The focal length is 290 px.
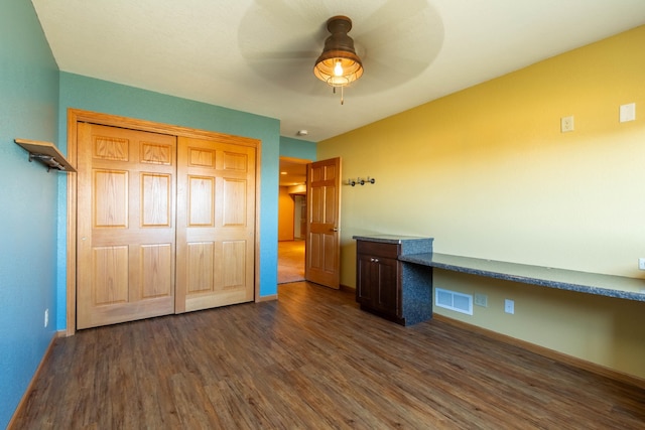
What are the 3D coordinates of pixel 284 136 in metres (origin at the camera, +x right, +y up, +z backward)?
(-0.64, 1.32, -4.91)

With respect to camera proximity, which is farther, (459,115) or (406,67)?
(459,115)

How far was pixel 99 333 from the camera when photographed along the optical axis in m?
2.83

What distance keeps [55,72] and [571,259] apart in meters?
4.74

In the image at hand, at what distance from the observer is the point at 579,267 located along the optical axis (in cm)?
231

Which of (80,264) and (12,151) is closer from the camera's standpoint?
(12,151)

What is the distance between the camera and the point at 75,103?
2.83 meters

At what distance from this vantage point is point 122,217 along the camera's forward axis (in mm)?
3061

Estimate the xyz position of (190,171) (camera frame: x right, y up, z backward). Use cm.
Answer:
(-155, 51, -345)

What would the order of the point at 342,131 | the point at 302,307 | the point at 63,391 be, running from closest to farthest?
the point at 63,391, the point at 302,307, the point at 342,131

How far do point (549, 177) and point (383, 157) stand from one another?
1.97m

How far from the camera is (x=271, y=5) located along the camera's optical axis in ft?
6.18

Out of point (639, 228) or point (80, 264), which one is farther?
point (80, 264)

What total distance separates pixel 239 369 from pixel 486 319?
93.1 inches

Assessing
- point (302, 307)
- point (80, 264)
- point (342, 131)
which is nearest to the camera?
point (80, 264)

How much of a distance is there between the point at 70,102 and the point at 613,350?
509 cm

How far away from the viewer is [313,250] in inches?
198

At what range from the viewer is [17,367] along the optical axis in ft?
5.54

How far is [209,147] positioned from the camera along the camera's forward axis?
357 cm

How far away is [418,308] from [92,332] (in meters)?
3.34

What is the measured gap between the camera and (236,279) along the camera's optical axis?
3.78 metres

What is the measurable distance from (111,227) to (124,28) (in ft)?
6.14

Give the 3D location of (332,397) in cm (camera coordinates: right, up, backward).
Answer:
(6, -119, -190)
